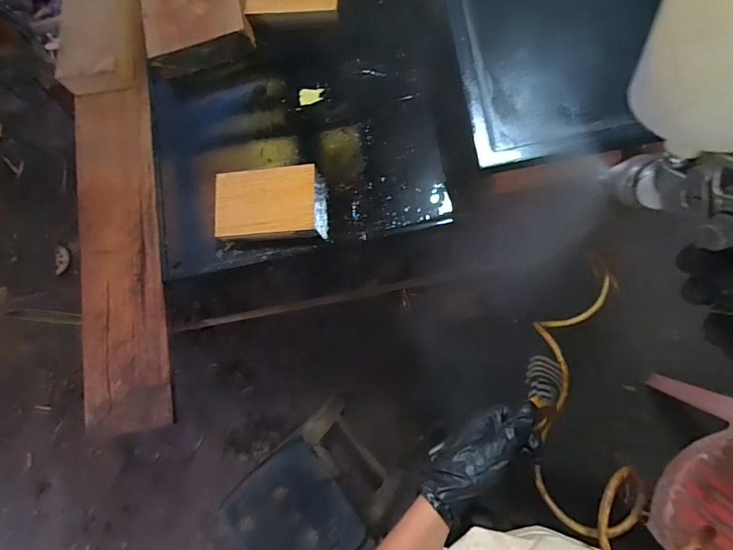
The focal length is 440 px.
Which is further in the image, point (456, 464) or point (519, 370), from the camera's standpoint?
point (519, 370)

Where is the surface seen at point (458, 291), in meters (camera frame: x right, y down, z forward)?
(0.304, 0.055, 1.484)

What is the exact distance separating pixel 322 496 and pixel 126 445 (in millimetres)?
952

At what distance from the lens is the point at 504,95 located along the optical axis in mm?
490

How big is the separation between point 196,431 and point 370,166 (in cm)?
114.8

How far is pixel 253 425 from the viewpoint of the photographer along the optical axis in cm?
148.6

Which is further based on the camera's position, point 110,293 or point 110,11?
point 110,11

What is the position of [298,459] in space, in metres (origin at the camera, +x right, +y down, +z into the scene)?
(-0.158, 0.426, 1.013)

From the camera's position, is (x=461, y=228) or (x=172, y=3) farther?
(x=461, y=228)

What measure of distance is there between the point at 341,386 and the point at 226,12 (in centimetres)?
116.2

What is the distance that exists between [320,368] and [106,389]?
90.8 cm

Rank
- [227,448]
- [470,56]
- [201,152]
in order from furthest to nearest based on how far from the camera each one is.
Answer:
[227,448], [201,152], [470,56]

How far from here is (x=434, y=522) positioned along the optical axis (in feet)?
1.409

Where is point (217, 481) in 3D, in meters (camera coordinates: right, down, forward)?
(-0.509, 0.704, 1.484)

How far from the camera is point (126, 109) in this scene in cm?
80.2

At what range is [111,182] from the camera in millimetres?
779

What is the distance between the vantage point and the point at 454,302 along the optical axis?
58.48 inches

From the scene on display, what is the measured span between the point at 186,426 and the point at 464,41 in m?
1.373

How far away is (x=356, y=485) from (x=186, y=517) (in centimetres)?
66.5

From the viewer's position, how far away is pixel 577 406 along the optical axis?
1427 mm

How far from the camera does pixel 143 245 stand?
750 millimetres

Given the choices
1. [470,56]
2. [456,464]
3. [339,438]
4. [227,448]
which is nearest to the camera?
[456,464]

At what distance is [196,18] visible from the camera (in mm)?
758
